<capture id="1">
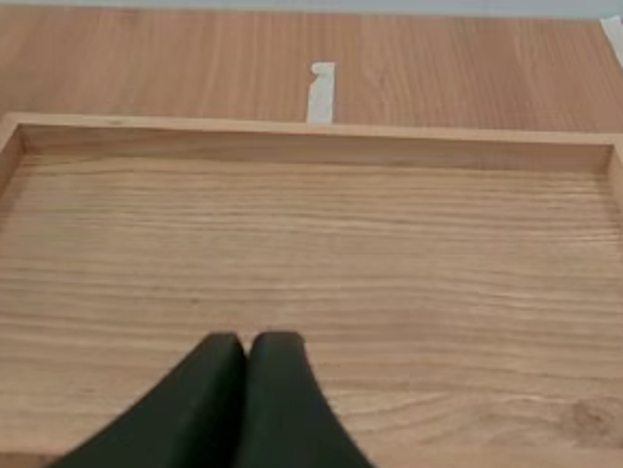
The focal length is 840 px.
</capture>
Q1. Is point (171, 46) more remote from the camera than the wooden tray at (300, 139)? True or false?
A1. True.

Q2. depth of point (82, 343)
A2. It's 11.0 inches away.

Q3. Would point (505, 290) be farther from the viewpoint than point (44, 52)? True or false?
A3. False.

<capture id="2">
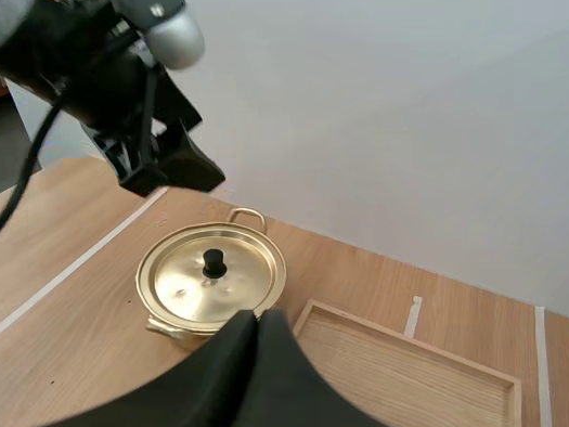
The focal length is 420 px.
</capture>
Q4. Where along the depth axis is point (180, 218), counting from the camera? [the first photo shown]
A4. Roughly 12.7 inches.

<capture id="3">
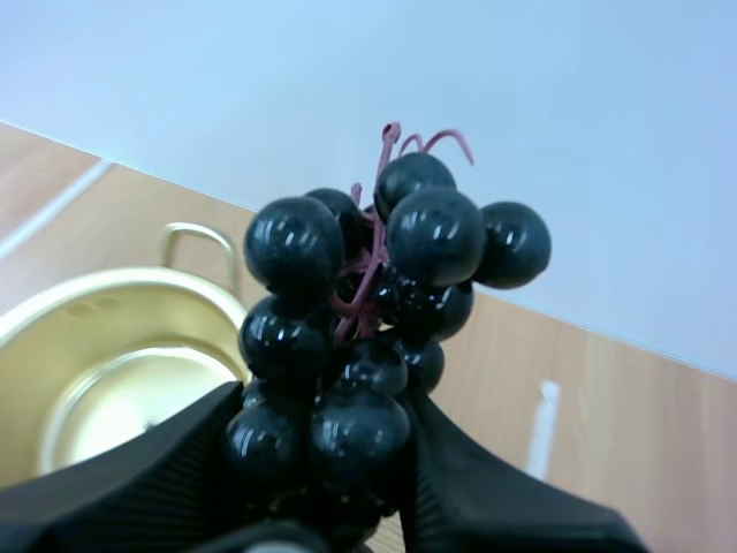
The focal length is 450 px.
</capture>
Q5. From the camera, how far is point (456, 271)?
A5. Maybe 3.6 inches.

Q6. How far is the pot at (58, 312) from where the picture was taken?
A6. Roughly 10.2 inches.

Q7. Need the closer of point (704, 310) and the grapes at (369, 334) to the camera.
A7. That's the grapes at (369, 334).

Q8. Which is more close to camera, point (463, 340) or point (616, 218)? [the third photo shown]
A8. I'd say point (616, 218).

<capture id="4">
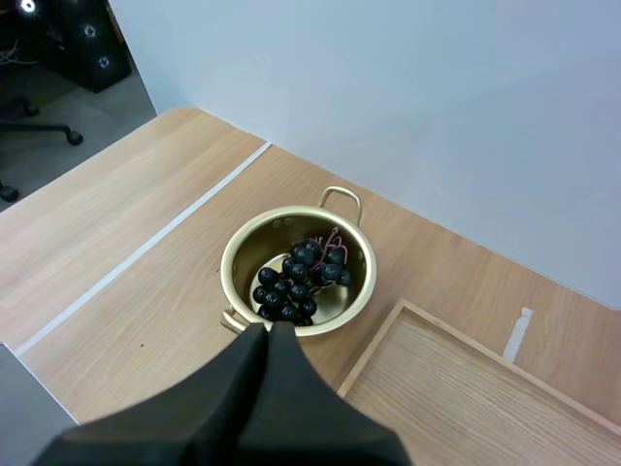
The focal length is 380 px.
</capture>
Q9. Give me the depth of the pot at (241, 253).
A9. That's 16.8 inches.

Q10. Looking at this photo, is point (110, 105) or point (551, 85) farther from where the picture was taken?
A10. I think point (110, 105).

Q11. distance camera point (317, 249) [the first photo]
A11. Approximately 12.2 inches.

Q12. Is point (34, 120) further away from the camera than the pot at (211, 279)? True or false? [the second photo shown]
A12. True.

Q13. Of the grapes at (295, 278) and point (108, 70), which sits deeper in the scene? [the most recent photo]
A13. Point (108, 70), I'd say.

